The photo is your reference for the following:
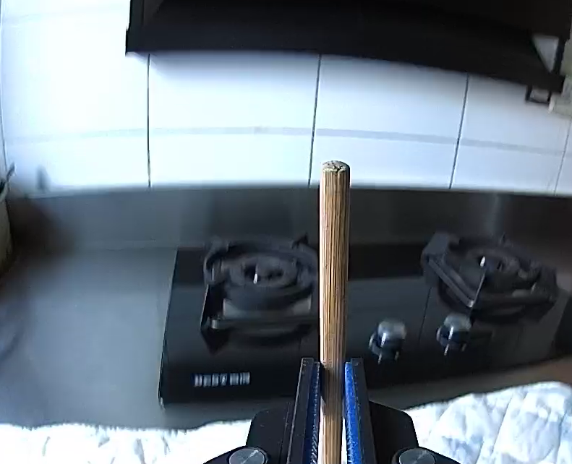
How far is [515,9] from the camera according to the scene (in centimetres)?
73.2

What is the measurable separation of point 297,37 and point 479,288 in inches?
21.17

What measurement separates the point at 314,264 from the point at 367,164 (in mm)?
307

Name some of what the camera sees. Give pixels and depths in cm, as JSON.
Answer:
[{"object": "wooden chopstick", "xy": [333, 262], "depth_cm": 11.4}]

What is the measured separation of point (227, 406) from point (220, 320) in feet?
0.54

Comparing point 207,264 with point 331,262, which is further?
point 207,264

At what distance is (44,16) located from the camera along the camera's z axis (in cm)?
70.5

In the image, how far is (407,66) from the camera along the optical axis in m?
0.84

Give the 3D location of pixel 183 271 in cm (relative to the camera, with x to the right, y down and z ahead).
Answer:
(-18.5, 6.9, 78.8)

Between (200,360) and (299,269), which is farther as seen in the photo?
(299,269)

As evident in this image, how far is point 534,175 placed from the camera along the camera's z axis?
986 millimetres

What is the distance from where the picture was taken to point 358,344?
61.6cm

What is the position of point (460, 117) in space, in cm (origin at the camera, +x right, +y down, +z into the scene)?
(37.6, -25.7, 90.4)

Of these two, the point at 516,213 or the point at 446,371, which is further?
the point at 516,213

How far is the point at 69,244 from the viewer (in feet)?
2.82

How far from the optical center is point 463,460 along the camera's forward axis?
39.1 cm

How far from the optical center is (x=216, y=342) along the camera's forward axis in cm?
60.6

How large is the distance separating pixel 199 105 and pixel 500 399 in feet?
2.34
